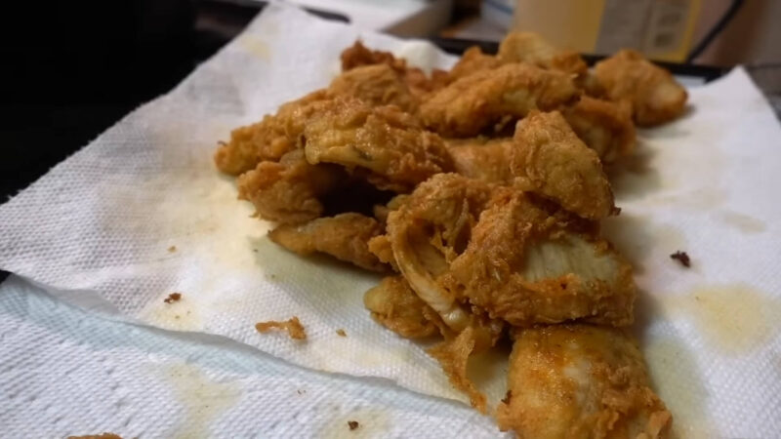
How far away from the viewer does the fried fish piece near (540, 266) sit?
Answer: 31.8 centimetres.
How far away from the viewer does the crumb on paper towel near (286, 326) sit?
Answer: 32.2 centimetres.
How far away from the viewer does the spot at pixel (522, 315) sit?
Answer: 30.9 centimetres.
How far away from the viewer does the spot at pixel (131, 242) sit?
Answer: 35.2 centimetres.
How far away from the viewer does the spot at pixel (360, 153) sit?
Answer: 33.1 centimetres.
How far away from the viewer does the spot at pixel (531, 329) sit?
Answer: 31.2 centimetres.
